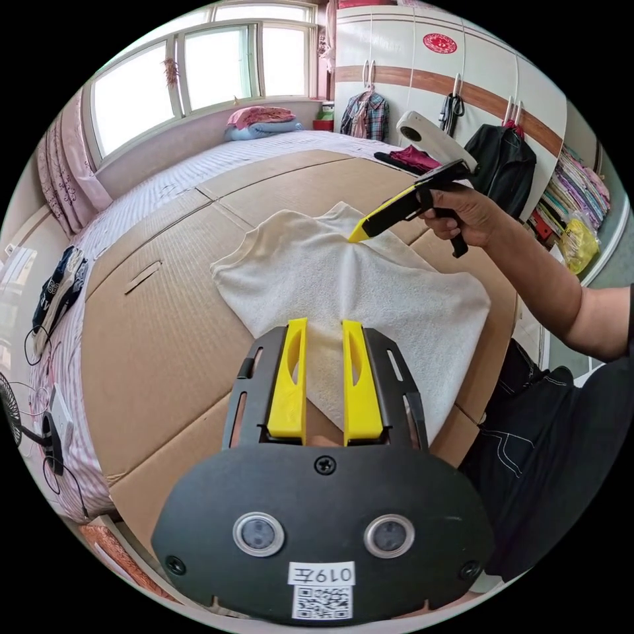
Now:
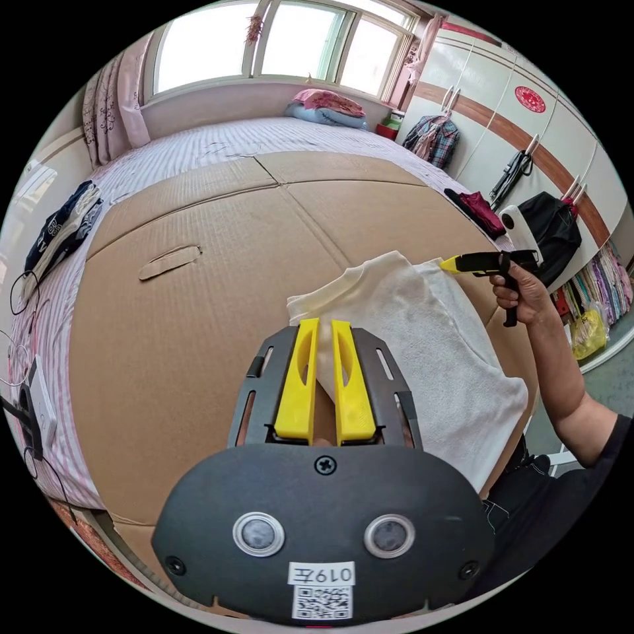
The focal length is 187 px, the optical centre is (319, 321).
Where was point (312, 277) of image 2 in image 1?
[233, 251]
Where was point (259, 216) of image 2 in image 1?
[198, 228]
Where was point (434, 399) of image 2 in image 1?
[340, 303]
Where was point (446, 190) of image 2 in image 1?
[375, 154]
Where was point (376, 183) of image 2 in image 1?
[297, 171]
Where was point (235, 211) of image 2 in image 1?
[182, 230]
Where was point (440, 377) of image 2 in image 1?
[346, 284]
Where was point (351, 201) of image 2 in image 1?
[270, 192]
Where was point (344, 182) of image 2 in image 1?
[267, 180]
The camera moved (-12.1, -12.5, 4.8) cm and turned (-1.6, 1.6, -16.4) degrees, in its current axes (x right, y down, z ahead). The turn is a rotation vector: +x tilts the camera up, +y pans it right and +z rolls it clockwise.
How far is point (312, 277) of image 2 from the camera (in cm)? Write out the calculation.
Match in image 1: (233, 251)
Lens distortion: too large to triangulate
Estimated depth ≈ 27.4 cm
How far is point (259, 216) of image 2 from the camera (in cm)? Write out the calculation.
Match in image 1: (198, 228)
Lens distortion: too large to triangulate
Estimated depth ≈ 32.1 cm
